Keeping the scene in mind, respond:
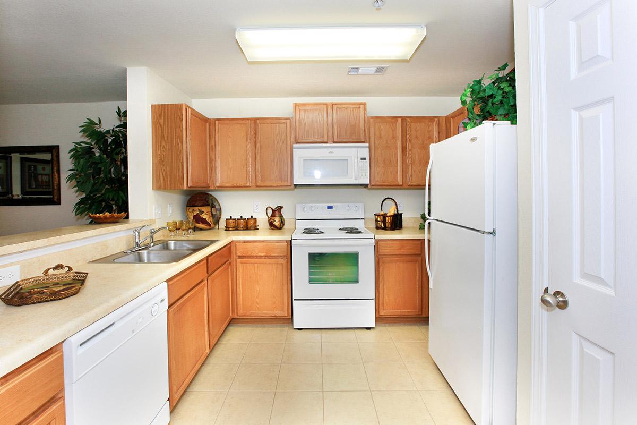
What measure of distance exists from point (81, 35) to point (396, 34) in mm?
2139

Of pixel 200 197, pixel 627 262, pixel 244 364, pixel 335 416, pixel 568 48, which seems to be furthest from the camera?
pixel 200 197

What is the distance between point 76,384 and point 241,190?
2567 millimetres

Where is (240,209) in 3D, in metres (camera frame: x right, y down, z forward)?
(-0.90, -0.04, 3.51)

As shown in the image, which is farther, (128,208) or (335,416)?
(128,208)

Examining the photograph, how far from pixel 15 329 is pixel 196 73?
244 centimetres

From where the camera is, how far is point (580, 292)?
1004 millimetres

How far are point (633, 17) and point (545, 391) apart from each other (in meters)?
1.27

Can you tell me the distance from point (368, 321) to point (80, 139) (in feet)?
12.4

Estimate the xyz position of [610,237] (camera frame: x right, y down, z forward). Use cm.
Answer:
(88, 7, 91)

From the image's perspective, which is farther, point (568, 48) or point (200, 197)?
point (200, 197)

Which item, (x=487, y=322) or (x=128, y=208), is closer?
(x=487, y=322)

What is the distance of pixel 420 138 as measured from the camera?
3141 mm

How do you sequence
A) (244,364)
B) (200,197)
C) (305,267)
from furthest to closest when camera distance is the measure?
(200,197) > (305,267) > (244,364)

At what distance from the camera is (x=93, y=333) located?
1037 millimetres

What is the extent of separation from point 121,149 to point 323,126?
1937 mm

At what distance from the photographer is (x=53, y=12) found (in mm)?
1817

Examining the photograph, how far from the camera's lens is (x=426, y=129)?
124 inches

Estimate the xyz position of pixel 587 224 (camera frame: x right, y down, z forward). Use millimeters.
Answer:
(873, 41, 983)

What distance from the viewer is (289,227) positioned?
3.45 meters

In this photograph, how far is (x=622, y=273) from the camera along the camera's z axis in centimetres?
87

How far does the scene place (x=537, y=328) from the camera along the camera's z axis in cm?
122

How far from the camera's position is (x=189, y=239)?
103 inches
